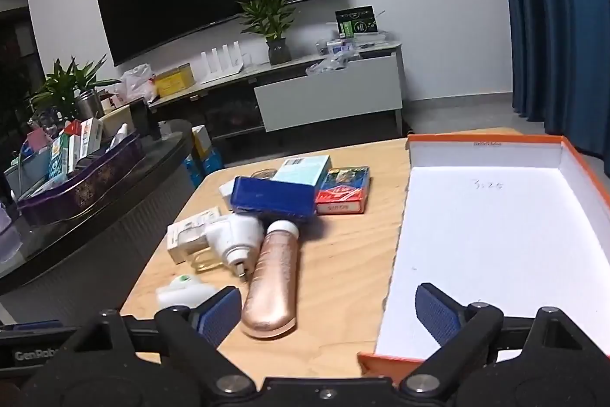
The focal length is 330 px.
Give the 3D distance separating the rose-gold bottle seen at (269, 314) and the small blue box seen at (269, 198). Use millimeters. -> Roughly 122 mm in a straight line.
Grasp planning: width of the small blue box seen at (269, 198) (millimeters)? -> My estimate is 39 mm.
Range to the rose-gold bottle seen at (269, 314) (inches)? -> 10.4 in from the camera.
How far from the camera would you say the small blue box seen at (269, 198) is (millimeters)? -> Roughly 333 mm.
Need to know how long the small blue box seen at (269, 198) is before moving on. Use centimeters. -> I'd guess 8.7 cm.
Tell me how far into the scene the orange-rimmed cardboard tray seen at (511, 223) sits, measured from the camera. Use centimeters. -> I'd say 31.1 cm.
